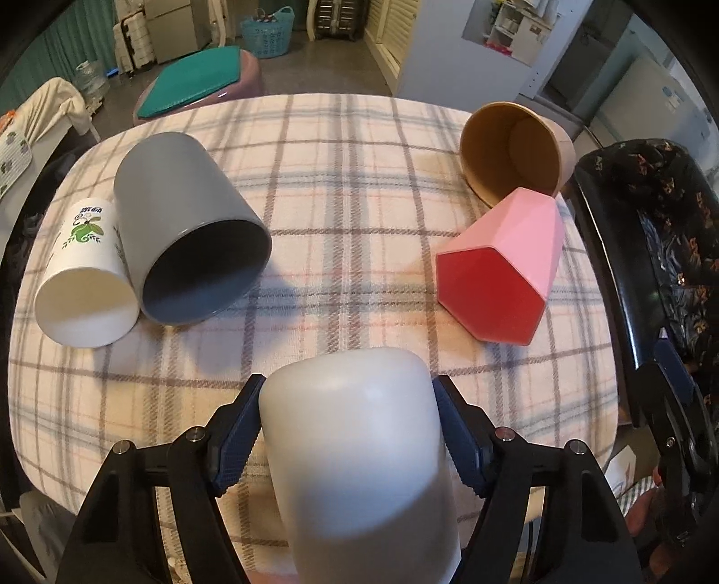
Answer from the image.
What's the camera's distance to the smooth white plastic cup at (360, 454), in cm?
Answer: 7.6 centimetres
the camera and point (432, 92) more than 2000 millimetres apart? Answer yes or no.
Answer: no
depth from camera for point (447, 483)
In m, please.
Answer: 0.081 metres
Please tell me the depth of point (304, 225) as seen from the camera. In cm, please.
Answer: 16.8 centimetres
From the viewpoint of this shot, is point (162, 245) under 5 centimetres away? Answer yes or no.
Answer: no
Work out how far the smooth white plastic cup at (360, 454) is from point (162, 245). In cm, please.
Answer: 9.9 centimetres
